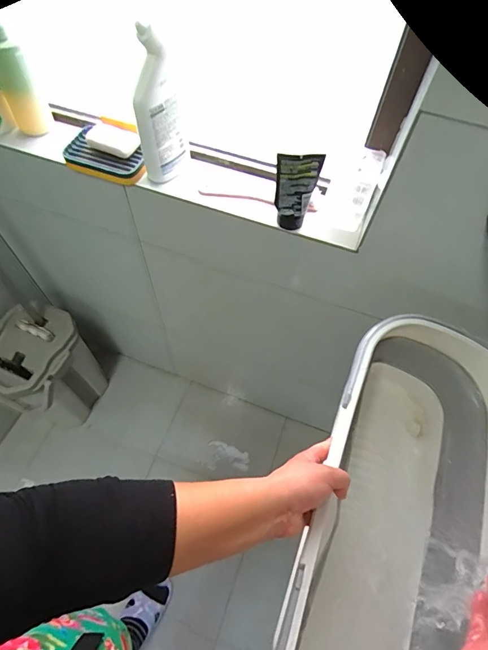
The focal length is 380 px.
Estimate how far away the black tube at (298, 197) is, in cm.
61.2
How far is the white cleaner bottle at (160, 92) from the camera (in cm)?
61.6
